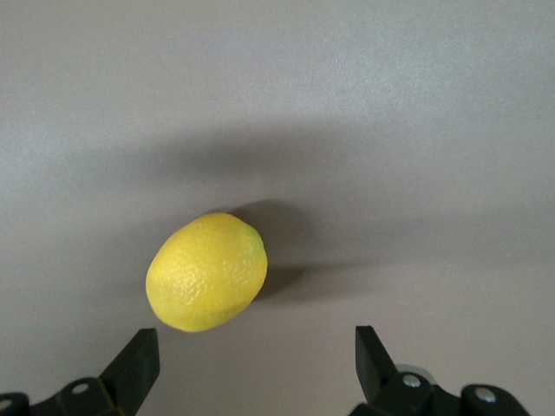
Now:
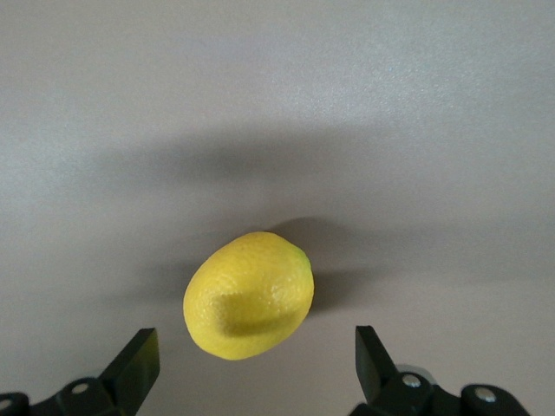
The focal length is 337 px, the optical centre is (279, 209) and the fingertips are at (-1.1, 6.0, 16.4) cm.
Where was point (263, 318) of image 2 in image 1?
[215, 290]
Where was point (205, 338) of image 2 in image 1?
[164, 310]
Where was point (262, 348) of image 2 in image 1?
[217, 320]
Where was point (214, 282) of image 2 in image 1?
[171, 258]
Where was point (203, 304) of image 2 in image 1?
[161, 279]
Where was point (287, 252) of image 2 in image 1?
[240, 230]
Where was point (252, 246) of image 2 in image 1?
[207, 225]
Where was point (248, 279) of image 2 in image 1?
[201, 254]
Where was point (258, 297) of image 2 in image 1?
[210, 271]
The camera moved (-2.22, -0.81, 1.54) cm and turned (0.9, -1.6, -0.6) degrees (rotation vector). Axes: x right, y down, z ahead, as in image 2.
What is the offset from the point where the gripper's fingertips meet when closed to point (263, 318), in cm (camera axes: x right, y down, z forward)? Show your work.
In image 1: (215, 290)
Lens distortion: small
Without the rotation = (215, 290) rotated by (-0.9, 1.6, 0.6) degrees = (224, 295)
Parallax in x = 224 - 263 = -39 px
Pixels from centre = 224 - 279 = -55 px
Depth = (focal length * move right - pixels from centre * move ahead) / parallax = (337 * (-2.22) - (-55) * 1.54) / (-39) = (-748.14 - (-84.7)) / (-39) = -663.44 / (-39) = 17.0 cm
Right of the camera = (x - centre x) * depth / focal length = (263 - 279) * 17.0 / 337 = -0.8 cm
Down from the camera = (y - centre y) * depth / focal length = (318 - 209) * 17.0 / 337 = 5.5 cm
From the fingertips = (right, down, depth) - fingertips = (-0.8, 5.5, 17.0) - (-1.1, 6.0, 16.4) = (0.3, -0.5, 0.6) cm
Between the fingers? maybe
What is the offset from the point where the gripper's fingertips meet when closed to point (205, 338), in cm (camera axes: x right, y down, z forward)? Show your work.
In image 1: (164, 310)
Lens distortion: small
Without the rotation = (164, 310) rotated by (-0.9, 1.6, 0.6) degrees = (173, 314)
Parallax in x = 173 - 205 = -32 px
Pixels from centre = 173 - 279 = -106 px
Depth = (focal length * move right - pixels from centre * move ahead) / parallax = (337 * (-2.22) - (-106) * 1.54) / (-32) = (-748.14 - (-163.24)) / (-32) = -584.9 / (-32) = 18.3 cm
Right of the camera = (x - centre x) * depth / focal length = (205 - 279) * 18.3 / 337 = -4.0 cm
Down from the camera = (y - centre y) * depth / focal length = (338 - 209) * 18.3 / 337 = 7.0 cm
From the fingertips = (right, down, depth) - fingertips = (-4.0, 7.0, 18.3) - (-1.1, 6.0, 16.4) = (-2.9, 1.0, 1.9) cm
Between the fingers? no
